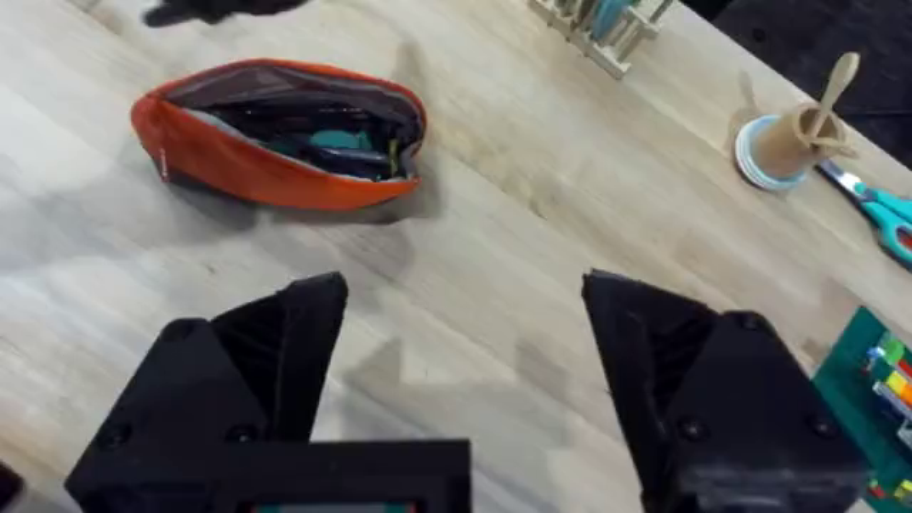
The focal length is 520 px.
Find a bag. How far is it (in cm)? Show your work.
Pixel: (280, 136)
Edges: (268, 204), (285, 59)
Apparent size = sqrt((285 - 268)**2 + (204 - 59)**2) = 146 px
True size ~ 11.3 cm
Depth = focal length * true size / apparent size = 520 * 11.3 / 146 = 40.2 cm
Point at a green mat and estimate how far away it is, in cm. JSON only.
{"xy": [877, 371], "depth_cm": 51.8}
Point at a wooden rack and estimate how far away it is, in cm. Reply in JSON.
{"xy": [599, 29], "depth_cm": 50.9}
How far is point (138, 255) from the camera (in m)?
0.434
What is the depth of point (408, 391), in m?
0.452
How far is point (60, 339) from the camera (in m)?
0.411
